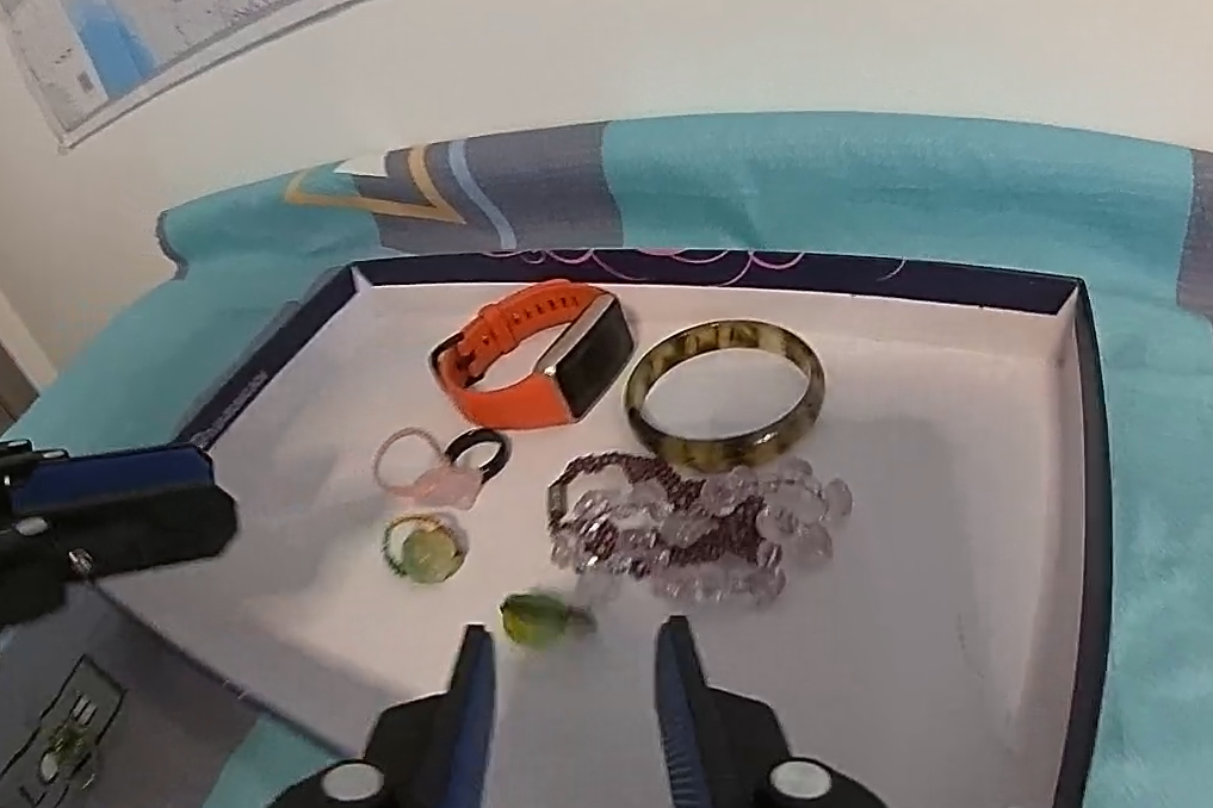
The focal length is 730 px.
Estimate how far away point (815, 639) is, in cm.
15.9
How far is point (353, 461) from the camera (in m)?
0.258
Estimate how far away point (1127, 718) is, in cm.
11.8
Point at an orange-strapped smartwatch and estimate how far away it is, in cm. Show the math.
Location: (581, 365)
Edge pixels: (454, 402), (624, 317)
Size in pixels = √((624 - 454)² + (402 - 317)²) = 190 px
Real size ≈ 6.3 cm
Depth = focal length · real size / size in pixels = 730 · 6.3 / 190 = 24.2 cm
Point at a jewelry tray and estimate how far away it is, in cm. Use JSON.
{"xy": [939, 660], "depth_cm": 14.5}
